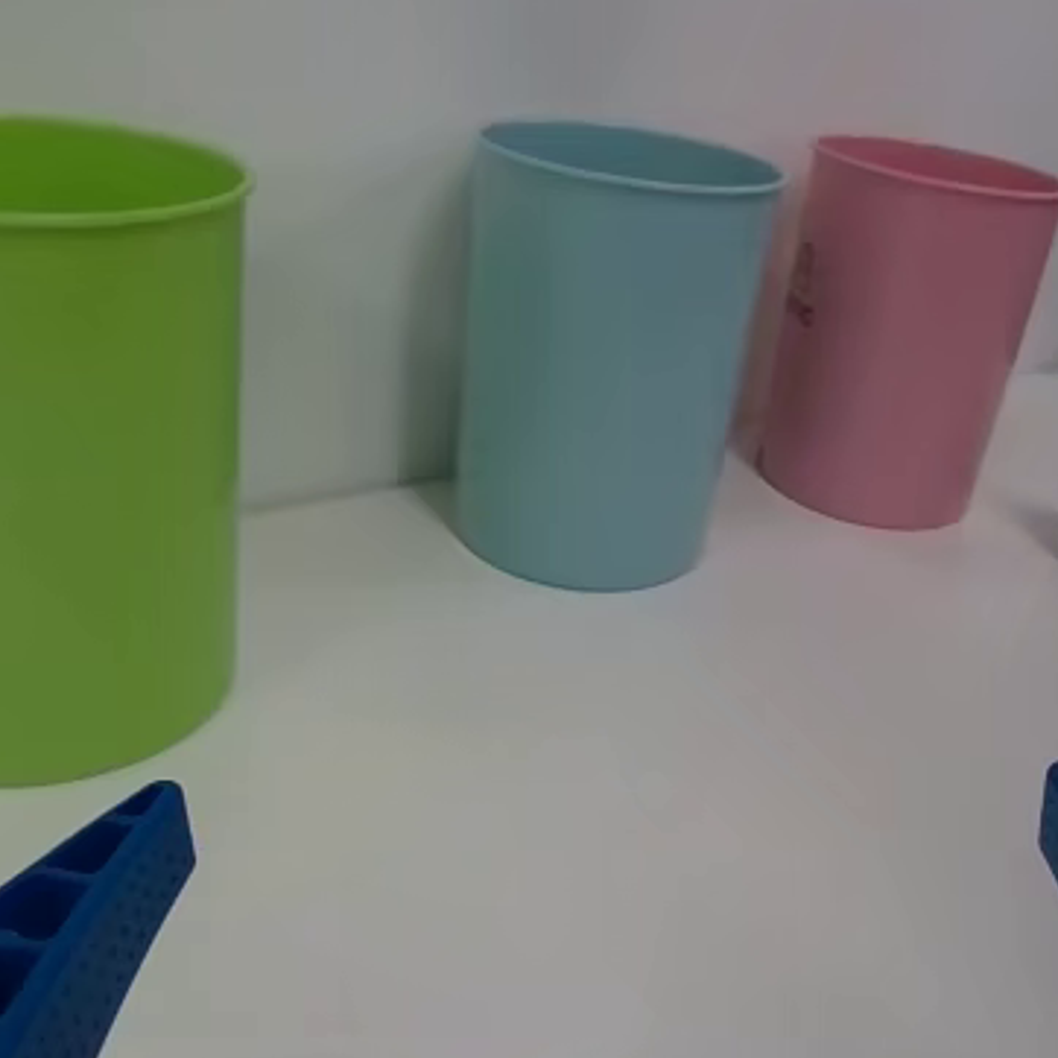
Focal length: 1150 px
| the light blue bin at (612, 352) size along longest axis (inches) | 10.0 |
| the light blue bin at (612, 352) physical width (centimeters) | 14.2 |
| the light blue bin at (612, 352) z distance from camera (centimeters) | 52.6 |
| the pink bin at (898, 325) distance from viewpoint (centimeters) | 65.1 |
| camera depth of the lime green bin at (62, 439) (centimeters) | 37.1 |
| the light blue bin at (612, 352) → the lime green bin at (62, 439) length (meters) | 0.240 |
